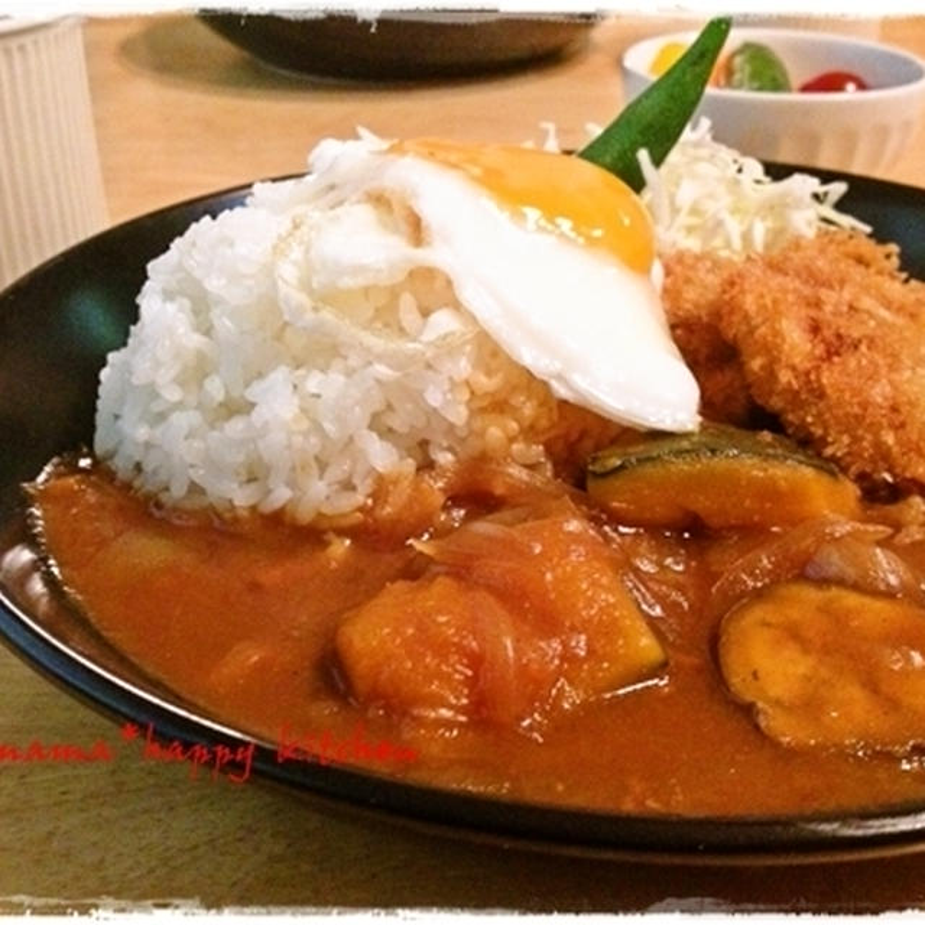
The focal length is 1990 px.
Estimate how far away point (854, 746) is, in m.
0.361
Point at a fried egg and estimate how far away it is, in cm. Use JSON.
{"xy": [515, 262], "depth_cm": 44.3}
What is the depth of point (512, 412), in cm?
44.8
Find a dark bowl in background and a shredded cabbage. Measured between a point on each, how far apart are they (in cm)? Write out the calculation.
Dark bowl in background: at (402, 42), depth ~ 76.9 cm
Shredded cabbage: at (732, 200), depth ~ 53.8 cm
Gap in the image plane ~ 13.2 cm
Depth gap = 76.9 - 53.8 = 23.1 cm
Distance = sqrt(gap in the image plane**2 + depth gap**2) = sqrt(13.2**2 + 23.1**2) = 26.6 cm
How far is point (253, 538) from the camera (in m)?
0.428
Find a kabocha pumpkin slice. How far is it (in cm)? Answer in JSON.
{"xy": [717, 480], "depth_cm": 42.1}
